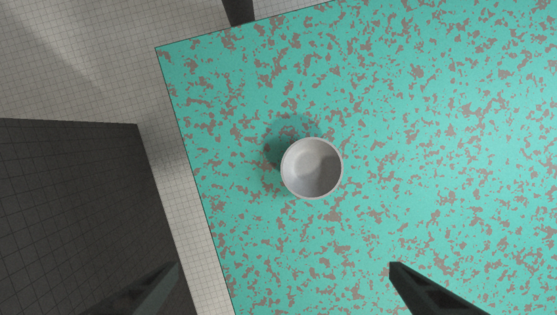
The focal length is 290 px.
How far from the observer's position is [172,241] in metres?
1.117

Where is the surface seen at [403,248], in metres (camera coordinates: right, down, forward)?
(0.174, 0.127, 0.404)

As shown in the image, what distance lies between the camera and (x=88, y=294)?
628mm

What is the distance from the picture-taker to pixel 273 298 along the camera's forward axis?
40.5 centimetres

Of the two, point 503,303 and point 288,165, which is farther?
point 503,303

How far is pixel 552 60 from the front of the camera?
0.386 m

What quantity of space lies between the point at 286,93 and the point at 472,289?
0.382m

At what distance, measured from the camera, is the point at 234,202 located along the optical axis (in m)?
0.389

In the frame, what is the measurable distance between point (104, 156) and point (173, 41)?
500mm

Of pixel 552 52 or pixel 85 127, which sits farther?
pixel 85 127

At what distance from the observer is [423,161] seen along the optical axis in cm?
39.3

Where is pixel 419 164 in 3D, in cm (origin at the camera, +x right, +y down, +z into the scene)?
(19.1, 0.9, 39.3)

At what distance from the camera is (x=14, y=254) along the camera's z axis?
0.490 metres

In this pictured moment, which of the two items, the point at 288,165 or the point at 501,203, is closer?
the point at 288,165

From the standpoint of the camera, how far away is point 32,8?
1035 mm

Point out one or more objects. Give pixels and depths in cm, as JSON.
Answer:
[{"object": "bowl", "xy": [312, 168], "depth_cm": 38.5}]

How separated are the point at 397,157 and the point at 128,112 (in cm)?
101.2

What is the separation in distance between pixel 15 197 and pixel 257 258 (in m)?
0.465
